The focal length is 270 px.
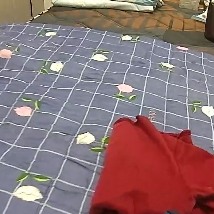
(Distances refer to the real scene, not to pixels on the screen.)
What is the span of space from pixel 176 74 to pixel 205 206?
22.10 inches

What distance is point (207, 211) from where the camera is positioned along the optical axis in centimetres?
46.3

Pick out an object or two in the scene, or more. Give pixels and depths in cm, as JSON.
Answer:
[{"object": "red garment", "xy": [157, 173], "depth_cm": 53.4}, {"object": "blue floral checked quilt", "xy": [37, 120], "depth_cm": 70.3}]

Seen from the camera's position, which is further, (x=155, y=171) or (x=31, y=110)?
(x=31, y=110)

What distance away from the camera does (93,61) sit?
962 millimetres

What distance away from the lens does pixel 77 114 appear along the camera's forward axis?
2.416 ft

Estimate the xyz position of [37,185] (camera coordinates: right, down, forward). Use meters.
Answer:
(-0.144, 0.161, 0.532)

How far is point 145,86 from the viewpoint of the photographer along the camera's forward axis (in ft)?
2.835

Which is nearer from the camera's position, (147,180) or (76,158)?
(147,180)

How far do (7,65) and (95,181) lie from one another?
23.11 inches

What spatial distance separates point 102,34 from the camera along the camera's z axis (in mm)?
1153

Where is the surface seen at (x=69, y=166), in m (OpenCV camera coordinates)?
(-0.082, 0.131, 0.582)

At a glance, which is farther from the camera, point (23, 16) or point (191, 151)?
point (23, 16)

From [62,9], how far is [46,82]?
0.920 metres

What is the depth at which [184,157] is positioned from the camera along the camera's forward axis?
0.593m

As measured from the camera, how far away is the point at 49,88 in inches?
32.59

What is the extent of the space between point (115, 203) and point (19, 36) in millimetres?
869

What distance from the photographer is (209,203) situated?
0.461m
